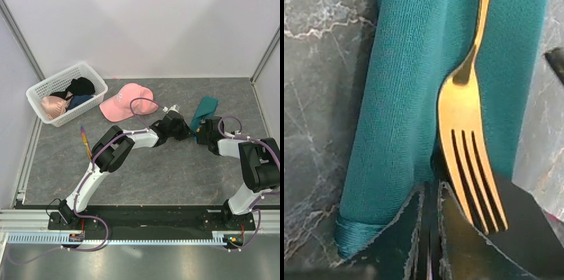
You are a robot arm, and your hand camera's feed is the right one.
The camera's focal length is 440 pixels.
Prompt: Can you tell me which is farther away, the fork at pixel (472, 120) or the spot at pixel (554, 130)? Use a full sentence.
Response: Between the spot at pixel (554, 130) and the fork at pixel (472, 120), the one that lies farther from the camera is the spot at pixel (554, 130).

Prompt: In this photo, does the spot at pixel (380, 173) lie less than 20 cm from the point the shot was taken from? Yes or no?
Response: yes

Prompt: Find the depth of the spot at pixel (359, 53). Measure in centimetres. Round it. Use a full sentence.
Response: The spot at pixel (359, 53) has a depth from the camera of 13 cm.

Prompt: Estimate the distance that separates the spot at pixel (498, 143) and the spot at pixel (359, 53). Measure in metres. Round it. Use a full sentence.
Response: The direct distance between the spot at pixel (498, 143) and the spot at pixel (359, 53) works out to 0.07 m.

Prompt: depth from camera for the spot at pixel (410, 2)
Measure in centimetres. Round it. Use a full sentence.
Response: The spot at pixel (410, 2) has a depth from the camera of 13 cm.

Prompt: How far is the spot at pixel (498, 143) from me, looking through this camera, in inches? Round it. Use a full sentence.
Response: The spot at pixel (498, 143) sits 7 in from the camera.

